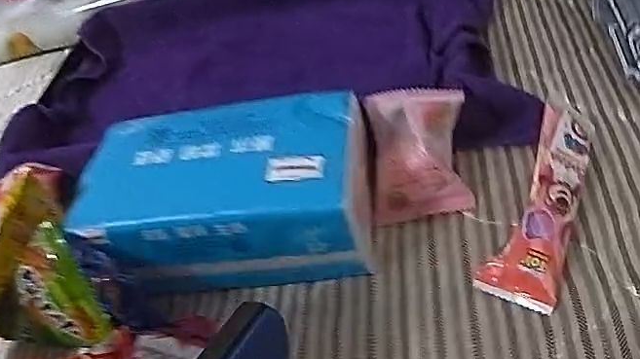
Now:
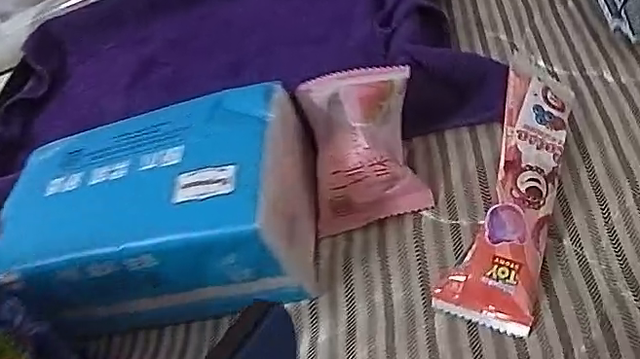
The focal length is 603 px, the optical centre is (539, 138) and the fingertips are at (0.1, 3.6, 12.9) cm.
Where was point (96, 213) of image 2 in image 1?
[188, 184]
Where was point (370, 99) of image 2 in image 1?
[431, 115]
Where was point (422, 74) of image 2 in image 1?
[471, 99]
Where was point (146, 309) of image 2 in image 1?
[227, 271]
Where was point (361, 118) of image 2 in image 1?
[423, 129]
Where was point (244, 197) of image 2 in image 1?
[331, 182]
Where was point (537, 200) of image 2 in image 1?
[564, 208]
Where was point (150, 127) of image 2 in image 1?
[236, 117]
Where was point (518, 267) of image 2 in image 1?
[548, 258]
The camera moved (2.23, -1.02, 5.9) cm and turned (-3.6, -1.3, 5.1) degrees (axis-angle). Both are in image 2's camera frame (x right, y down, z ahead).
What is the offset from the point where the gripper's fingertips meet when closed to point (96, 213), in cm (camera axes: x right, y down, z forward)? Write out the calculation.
In image 1: (188, 184)
Lens distortion: too large to triangulate
Estimated depth ≈ 19.3 cm
Right of the camera ≈ -17.9 cm
Down from the camera ≈ 3.0 cm
From the fingertips = (right, down, depth) - fingertips = (-17.9, 3.0, 19.3) - (0.1, 3.6, 12.9) = (-18.0, -0.6, 6.4) cm
If I closed now, would that point be between the fingertips? no
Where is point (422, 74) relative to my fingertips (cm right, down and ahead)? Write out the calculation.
In image 1: (471, 99)
Lens distortion: small
With the camera's turn undone = (471, 99) rotated by (3.6, 1.3, -5.1) degrees = (480, 67)
Parallax in x = 480 - 422 = 58 px
Pixels from centre = 480 - 539 = -59 px
Depth = (focal length × move right - pixels from centre × move ahead) / parallax = (603 × 2.23 - (-59) × 5.9) / 58 = (1344.69 - (-348.1)) / 58 = 1692.79 / 58 = 29.2 cm
Right of the camera ≈ -5.8 cm
Down from the camera ≈ -3.1 cm
From the fingertips = (right, down, depth) - fingertips = (-5.8, -3.1, 29.2) - (0.1, 3.6, 12.9) = (-5.9, -6.7, 16.3) cm
If I closed now, would that point be between the fingertips? no
